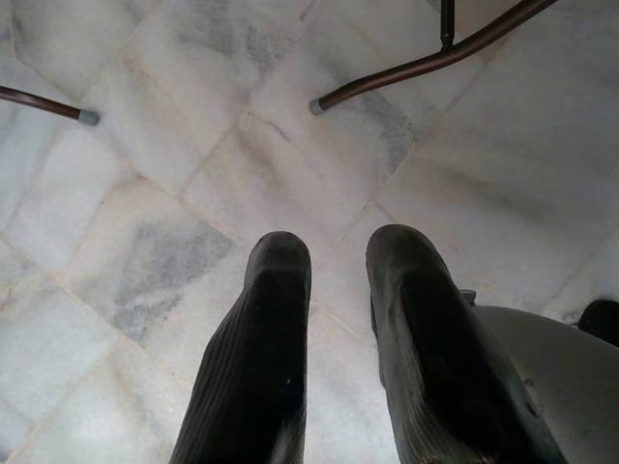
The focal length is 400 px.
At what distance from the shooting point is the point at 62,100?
29.63 inches

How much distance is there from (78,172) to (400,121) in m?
0.59

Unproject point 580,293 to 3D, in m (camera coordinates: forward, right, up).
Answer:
(0.610, 0.422, -0.095)

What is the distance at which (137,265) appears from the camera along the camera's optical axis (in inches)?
27.42

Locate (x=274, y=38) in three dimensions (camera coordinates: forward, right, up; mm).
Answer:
(699, -62, 344)

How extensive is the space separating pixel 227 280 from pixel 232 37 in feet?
1.43

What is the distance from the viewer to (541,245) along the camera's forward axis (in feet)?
2.04

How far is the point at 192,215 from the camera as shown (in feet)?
2.27

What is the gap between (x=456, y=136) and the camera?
2.144ft

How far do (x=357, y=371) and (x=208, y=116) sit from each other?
0.51 m

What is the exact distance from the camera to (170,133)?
2.343 feet

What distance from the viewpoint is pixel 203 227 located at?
68.7 cm

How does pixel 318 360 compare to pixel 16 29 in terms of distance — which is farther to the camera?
pixel 16 29

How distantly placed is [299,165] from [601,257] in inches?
19.70

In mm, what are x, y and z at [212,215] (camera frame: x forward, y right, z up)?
(688, -168, 30)

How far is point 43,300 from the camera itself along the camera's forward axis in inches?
28.24

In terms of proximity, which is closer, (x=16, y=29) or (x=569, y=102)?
(x=569, y=102)

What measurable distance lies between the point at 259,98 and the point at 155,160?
0.22m

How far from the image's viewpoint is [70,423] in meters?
0.69

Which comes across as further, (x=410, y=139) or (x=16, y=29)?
(x=16, y=29)

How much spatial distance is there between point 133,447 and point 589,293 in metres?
0.79
